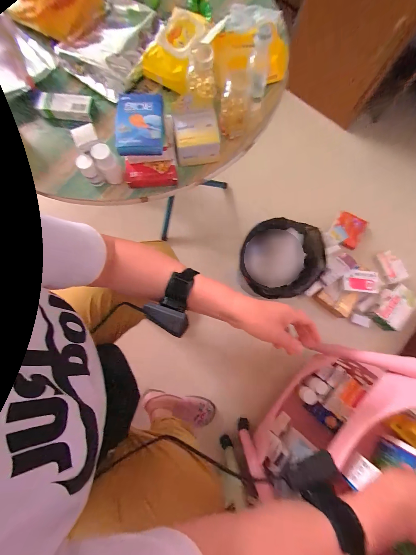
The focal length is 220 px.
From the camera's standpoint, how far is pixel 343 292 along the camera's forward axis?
0.781m

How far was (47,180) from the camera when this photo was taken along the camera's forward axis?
48.0cm

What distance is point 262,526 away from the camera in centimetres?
25.1

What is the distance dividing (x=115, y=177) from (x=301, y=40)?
1.872 ft

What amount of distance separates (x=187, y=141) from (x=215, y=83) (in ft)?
0.350

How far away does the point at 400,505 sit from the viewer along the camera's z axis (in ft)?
0.904

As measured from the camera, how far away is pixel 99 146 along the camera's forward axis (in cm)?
33.3

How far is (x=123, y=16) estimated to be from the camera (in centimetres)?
41.7

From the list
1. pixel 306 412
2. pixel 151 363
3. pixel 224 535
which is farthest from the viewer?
pixel 151 363

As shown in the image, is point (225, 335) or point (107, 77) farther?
point (225, 335)

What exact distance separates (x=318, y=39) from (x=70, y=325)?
2.692ft

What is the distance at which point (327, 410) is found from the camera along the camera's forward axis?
62.2 cm

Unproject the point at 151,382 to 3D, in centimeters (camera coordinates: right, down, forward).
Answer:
(-19.7, 36.5, 76.7)

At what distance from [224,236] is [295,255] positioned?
0.918ft

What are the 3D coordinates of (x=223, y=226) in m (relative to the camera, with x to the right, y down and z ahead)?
(0.056, -0.185, 0.794)

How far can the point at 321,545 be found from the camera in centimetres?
23.8

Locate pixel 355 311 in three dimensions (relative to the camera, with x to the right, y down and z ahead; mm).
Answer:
(540, 124, 803)

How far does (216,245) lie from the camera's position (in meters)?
0.850

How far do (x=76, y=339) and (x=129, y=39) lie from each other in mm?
524

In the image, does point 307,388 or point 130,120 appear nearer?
point 130,120

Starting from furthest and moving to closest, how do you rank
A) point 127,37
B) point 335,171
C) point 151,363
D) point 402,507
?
point 335,171
point 151,363
point 127,37
point 402,507

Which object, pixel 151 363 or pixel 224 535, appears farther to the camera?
pixel 151 363

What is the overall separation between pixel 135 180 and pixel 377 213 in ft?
4.243
